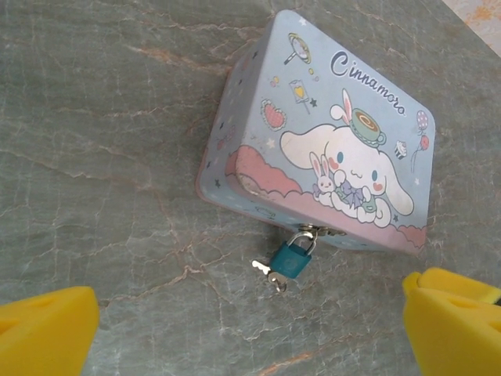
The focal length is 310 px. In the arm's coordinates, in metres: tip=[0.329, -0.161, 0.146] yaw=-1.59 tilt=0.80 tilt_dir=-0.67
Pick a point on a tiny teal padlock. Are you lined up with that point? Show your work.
Tiny teal padlock: pixel (292, 258)
Spot straight below the gripper: (147, 268)
Error right in the picture ≈ 0.101 m
Error up in the picture ≈ 0.004 m
Picture right, in the arm's axes = (cos(yaw), sin(yaw)) = (cos(-1.59), sin(-1.59)) = (-0.019, -1.000)
Picture up, in the arm's axes = (-sin(yaw), cos(yaw)) = (1.000, -0.019)
Move = error right * picture right + error up * picture up = 0.101 * (-0.019, -1.000) + 0.004 * (1.000, -0.019) = (0.002, -0.101) m
Goal = tip + move = (0.329, -0.161) + (0.002, -0.101) = (0.331, -0.262) m
Length of the move = sqrt(0.002^2 + (-0.101)^2) = 0.101 m
Lined up (within 0.02 m)? 0.101 >= 0.02, so no
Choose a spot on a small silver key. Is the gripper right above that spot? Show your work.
Small silver key: pixel (270, 274)
Spot straight below the gripper: (147, 268)
Error right in the picture ≈ 0.099 m
Error up in the picture ≈ -0.010 m
Picture right, in the arm's axes = (cos(yaw), sin(yaw)) = (cos(-1.59), sin(-1.59)) = (-0.019, -1.000)
Picture up, in the arm's axes = (-sin(yaw), cos(yaw)) = (1.000, -0.019)
Move = error right * picture right + error up * picture up = 0.099 * (-0.019, -1.000) + (-0.010) * (1.000, -0.019) = (-0.012, -0.099) m
Goal = tip + move = (0.329, -0.161) + (-0.012, -0.099) = (0.317, -0.260) m
Length of the move = sqrt((-0.012)^2 + (-0.099)^2) = 0.100 m
Lined up (within 0.02 m)? 0.100 >= 0.02, so no
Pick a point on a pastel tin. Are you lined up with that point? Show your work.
Pastel tin: pixel (329, 134)
Spot straight below the gripper: (147, 268)
Error right in the picture ≈ 0.098 m
Error up in the picture ≈ 0.087 m
Picture right, in the arm's axes = (cos(yaw), sin(yaw)) = (cos(-1.59), sin(-1.59)) = (-0.019, -1.000)
Picture up, in the arm's axes = (-sin(yaw), cos(yaw)) = (1.000, -0.019)
Move = error right * picture right + error up * picture up = 0.098 * (-0.019, -1.000) + 0.087 * (1.000, -0.019) = (0.085, -0.100) m
Goal = tip + move = (0.329, -0.161) + (0.085, -0.100) = (0.414, -0.261) m
Length of the move = sqrt(0.085^2 + (-0.100)^2) = 0.131 m
Lined up (within 0.02 m)? 0.131 >= 0.02, so no
